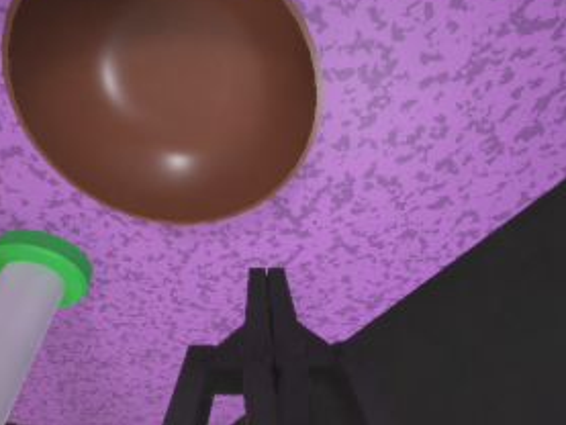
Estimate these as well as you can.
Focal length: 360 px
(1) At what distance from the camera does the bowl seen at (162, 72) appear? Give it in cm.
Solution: 20.7cm
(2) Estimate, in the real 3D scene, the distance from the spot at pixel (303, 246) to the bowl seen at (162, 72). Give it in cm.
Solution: 18.7cm
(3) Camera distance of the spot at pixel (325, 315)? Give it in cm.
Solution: 40.1cm
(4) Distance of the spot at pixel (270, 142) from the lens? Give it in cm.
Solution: 22.2cm
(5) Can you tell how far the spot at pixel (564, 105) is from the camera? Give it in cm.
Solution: 25.6cm
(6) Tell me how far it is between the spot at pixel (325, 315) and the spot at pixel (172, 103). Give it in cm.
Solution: 28.0cm
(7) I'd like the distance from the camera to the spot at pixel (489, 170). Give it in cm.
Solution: 28.7cm
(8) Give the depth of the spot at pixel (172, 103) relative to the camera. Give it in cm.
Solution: 22.0cm
